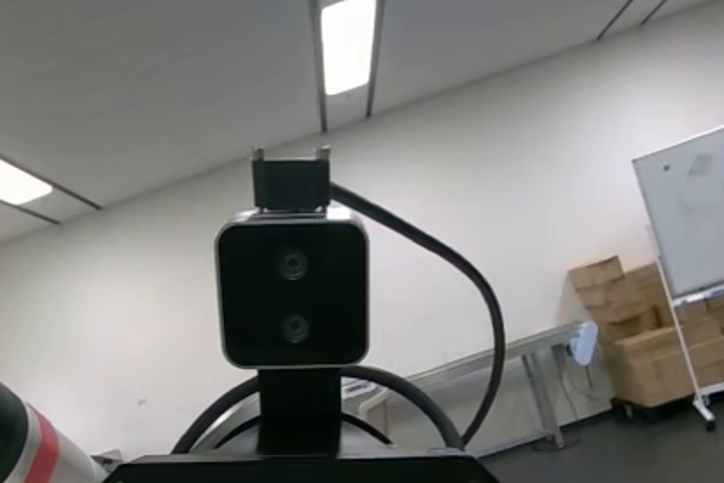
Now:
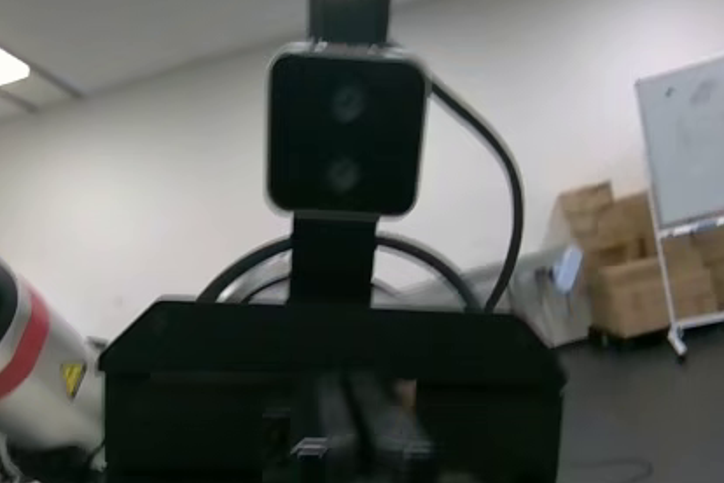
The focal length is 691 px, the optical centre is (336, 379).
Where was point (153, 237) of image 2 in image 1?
[172, 337]
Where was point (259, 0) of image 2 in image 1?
[266, 111]
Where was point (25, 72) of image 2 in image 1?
[47, 189]
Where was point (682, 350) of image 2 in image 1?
[710, 417]
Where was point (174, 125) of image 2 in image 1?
[189, 229]
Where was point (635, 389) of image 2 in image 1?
[666, 460]
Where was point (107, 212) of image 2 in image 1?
[128, 316]
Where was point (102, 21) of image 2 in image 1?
[119, 140]
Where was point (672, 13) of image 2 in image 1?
[661, 94]
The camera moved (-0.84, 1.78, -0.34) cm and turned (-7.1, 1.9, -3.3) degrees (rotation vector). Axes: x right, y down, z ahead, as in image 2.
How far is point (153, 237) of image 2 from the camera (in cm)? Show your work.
In image 1: (172, 337)
Lens distortion: small
With the camera's turn undone = (172, 337) rotated by (7.1, -1.9, 3.3) degrees = (150, 239)
Disparity in x = 150 - 153 = -3 px, too small to triangulate
Depth by eye ≈ 479.2 cm
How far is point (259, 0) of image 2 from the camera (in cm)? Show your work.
In image 1: (266, 111)
Lens distortion: small
With the camera's turn undone = (266, 111) rotated by (7.1, -1.9, 3.3) degrees = (257, 1)
Disparity in x = 257 - 259 = -2 px, too small to triangulate
Depth by eye ≈ 393.4 cm
